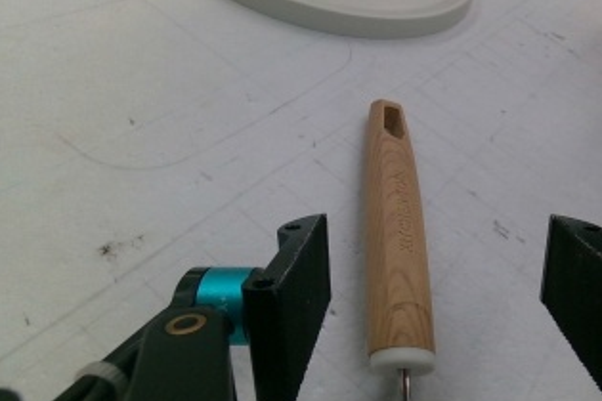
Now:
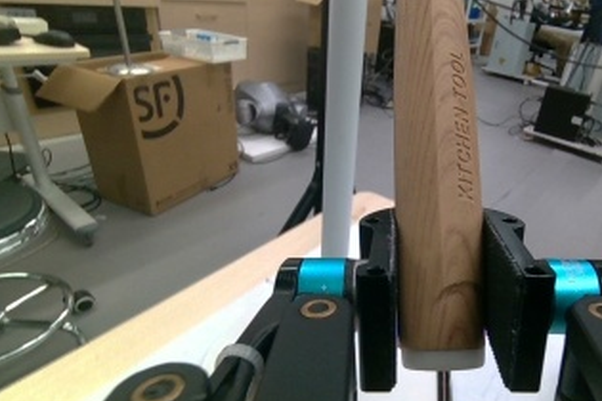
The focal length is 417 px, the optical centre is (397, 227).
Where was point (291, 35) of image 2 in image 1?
out of view
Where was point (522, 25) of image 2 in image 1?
out of view
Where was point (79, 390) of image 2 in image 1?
out of view
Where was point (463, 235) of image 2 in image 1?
moved
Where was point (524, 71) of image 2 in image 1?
out of view
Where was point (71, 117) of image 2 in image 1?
out of view
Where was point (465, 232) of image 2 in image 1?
moved
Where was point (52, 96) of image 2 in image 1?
out of view
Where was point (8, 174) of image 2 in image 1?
out of view
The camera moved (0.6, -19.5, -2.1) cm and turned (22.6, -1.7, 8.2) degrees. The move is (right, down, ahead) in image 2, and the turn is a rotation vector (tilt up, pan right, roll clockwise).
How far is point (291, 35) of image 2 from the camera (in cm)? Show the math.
Match in image 1: out of view, so can't triangulate
Depth ≈ 297.1 cm
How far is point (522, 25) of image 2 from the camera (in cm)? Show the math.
Match in image 1: out of view, so can't triangulate
Depth ≈ 484.8 cm
